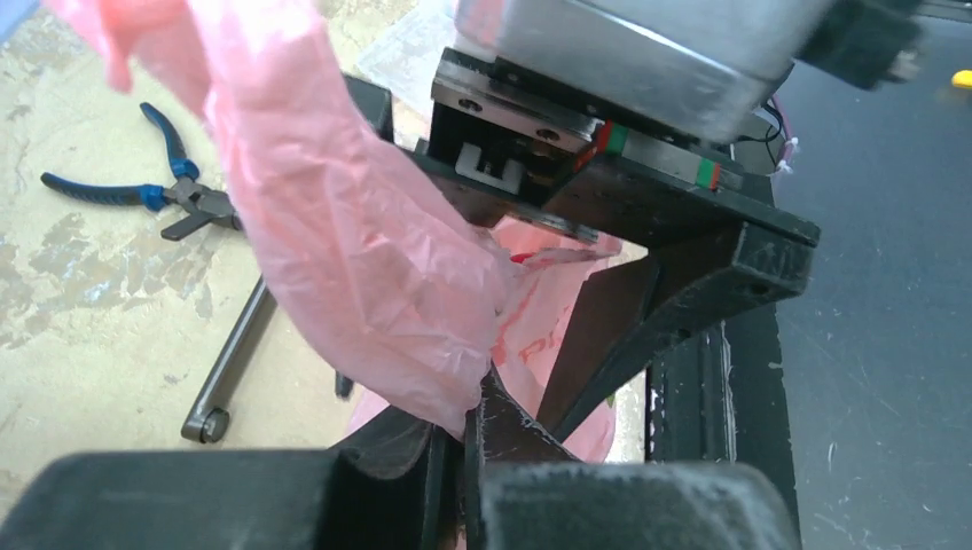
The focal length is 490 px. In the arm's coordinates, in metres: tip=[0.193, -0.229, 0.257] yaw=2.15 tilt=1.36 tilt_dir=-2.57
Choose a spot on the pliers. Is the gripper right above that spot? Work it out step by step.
Pliers: pixel (204, 201)
Where the gripper would land: (467, 360)
Offset right in the image ≈ -0.237 m
Offset up in the image ≈ 0.218 m
Image right, in the arm's axes = (cos(yaw), sin(yaw)) = (cos(2.15), sin(2.15)) = (-0.547, 0.837)
Image up, in the arm's axes = (-sin(yaw), cos(yaw)) = (-0.837, -0.547)
Move = offset right * image right + offset up * image up = -0.237 * (-0.547, 0.837) + 0.218 * (-0.837, -0.547) = (-0.053, -0.318) m
Target = tip + move = (0.193, -0.229) + (-0.053, -0.318) = (0.140, -0.547) m
Distance to move = sqrt((-0.053)^2 + (-0.318)^2) = 0.322 m
Lined up (within 0.02 m)? 0.322 >= 0.02, so no
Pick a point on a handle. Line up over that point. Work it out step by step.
Handle: pixel (130, 195)
Where the gripper would land: (467, 360)
Offset right in the image ≈ -0.304 m
Offset up in the image ≈ 0.224 m
Image right, in the arm's axes = (cos(yaw), sin(yaw)) = (cos(2.15), sin(2.15)) = (-0.547, 0.837)
Image up, in the arm's axes = (-sin(yaw), cos(yaw)) = (-0.837, -0.547)
Move = offset right * image right + offset up * image up = -0.304 * (-0.547, 0.837) + 0.224 * (-0.837, -0.547) = (-0.021, -0.377) m
Target = tip + move = (0.193, -0.229) + (-0.021, -0.377) = (0.172, -0.606) m
Distance to move = sqrt((-0.021)^2 + (-0.377)^2) = 0.378 m
Already lined up (within 0.02 m)? 0.378 >= 0.02, so no
